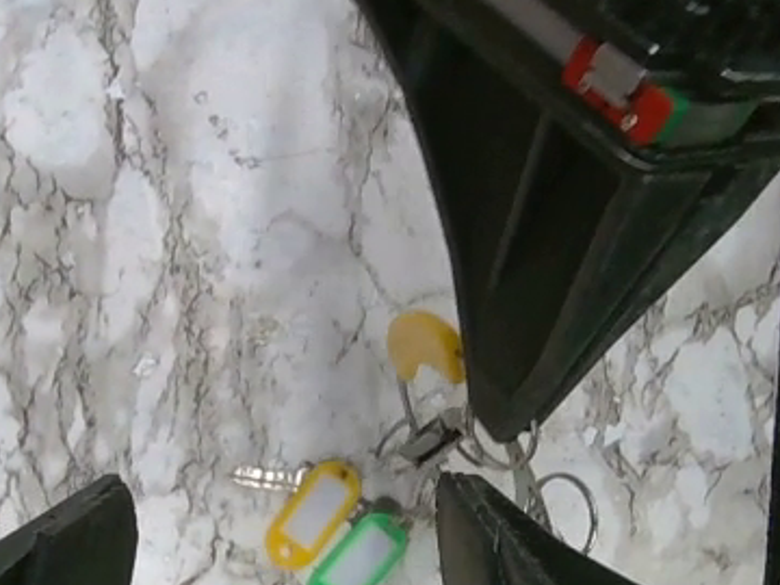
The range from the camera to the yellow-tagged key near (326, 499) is 0.35 m.
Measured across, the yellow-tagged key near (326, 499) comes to 0.02 m.
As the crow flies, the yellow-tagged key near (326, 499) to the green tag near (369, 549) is 0.03 m.
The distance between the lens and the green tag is 0.35 m.
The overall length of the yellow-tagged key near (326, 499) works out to 0.05 m.
